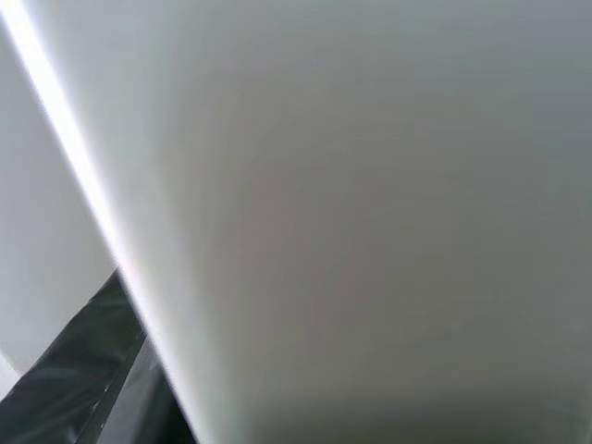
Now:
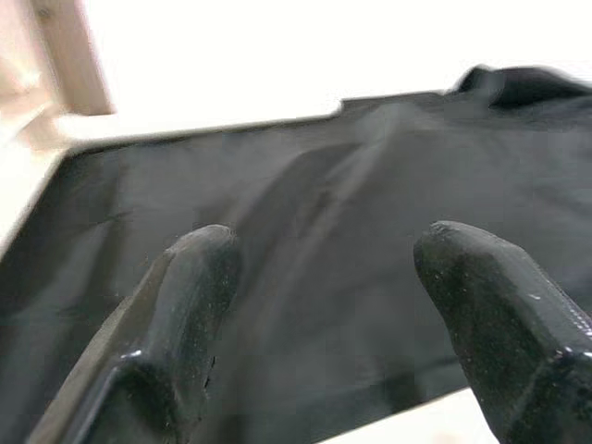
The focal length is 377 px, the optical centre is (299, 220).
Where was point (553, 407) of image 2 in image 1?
on the gripper
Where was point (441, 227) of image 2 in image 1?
moved
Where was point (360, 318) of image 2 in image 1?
out of view
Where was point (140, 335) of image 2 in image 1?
on the gripper
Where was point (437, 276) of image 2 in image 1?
on the gripper
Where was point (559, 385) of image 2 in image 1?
on the gripper
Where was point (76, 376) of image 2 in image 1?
on the gripper
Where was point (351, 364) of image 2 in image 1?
out of view
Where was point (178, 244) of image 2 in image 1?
moved
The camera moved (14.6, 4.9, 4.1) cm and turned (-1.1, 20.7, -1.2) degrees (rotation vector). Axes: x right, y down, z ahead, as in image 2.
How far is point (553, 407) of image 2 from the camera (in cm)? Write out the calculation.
In image 1: it moves with the camera, so can't triangulate
Depth ≈ 5.8 cm
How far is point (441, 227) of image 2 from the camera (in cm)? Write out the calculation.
In image 1: it moved, so can't triangulate
Depth ≈ 9.4 cm
